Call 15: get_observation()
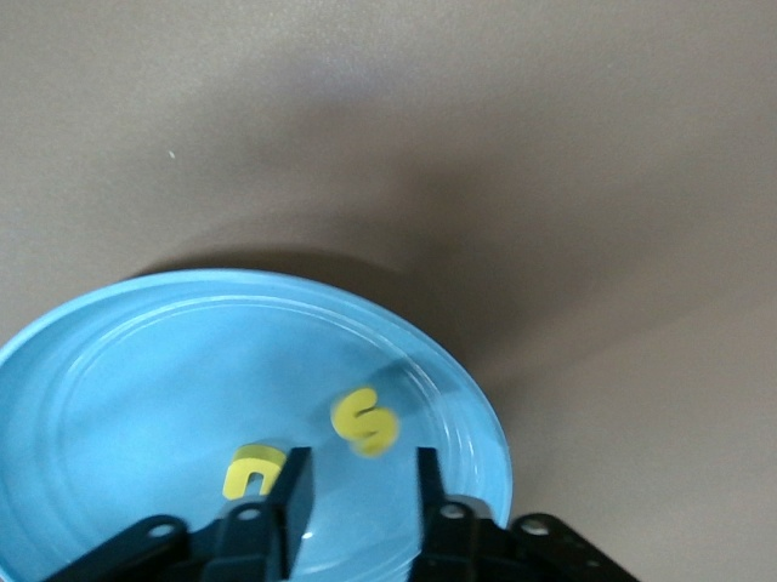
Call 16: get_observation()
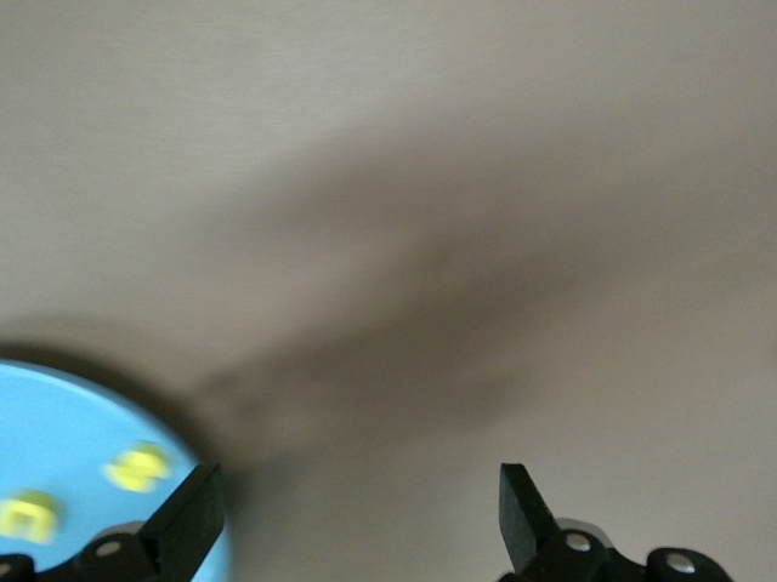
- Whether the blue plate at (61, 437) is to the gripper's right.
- nope
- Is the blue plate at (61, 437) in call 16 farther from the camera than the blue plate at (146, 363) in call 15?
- yep
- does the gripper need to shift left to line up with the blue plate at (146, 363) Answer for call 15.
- yep
